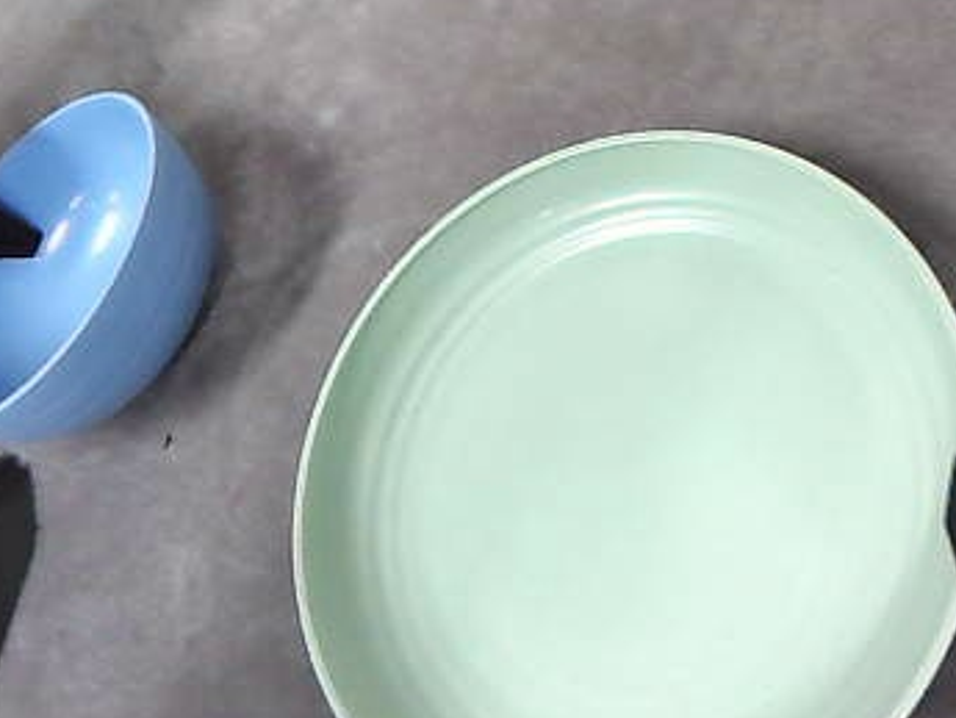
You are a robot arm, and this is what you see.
<question>Need to align with the green plate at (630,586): what's my horizontal and vertical correction? Reply in plain English.</question>
<answer>You'd go 37 millimeters right and 150 millimeters down.</answer>
<question>For alignment with the blue bowl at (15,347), would you move the gripper left or right? Reply in plain English.</question>
<answer>That's left.</answer>
<question>How much further along its pointing direction must the tool tip go to reach the level of the green plate? Reply in plain English.</question>
<answer>Estimated 174 millimeters.</answer>
